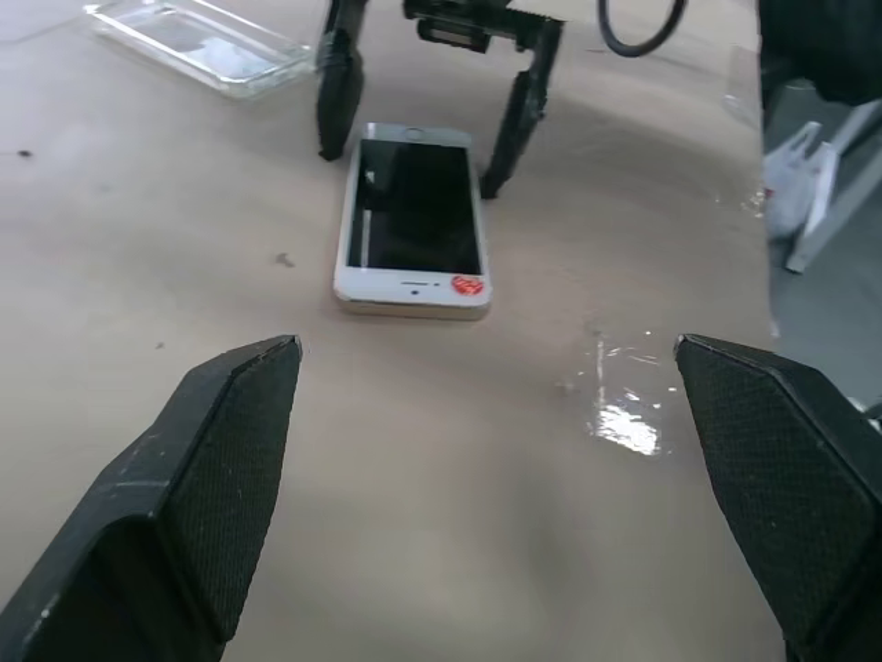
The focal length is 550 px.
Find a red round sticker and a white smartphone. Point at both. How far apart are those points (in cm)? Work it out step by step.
Red round sticker: pixel (466, 286), depth: about 18.6 cm
White smartphone: pixel (411, 251), depth: about 19.5 cm
Difference across the image: about 2.3 cm
Depth difference = 19.5 - 18.6 = 0.9 cm
Straight-line distance = sqrt(difference across the image^2 + depth difference^2) = sqrt(2.3^2 + 0.9^2) = 2.5 cm
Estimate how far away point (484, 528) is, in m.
0.130
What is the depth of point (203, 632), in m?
0.065
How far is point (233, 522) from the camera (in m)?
0.070
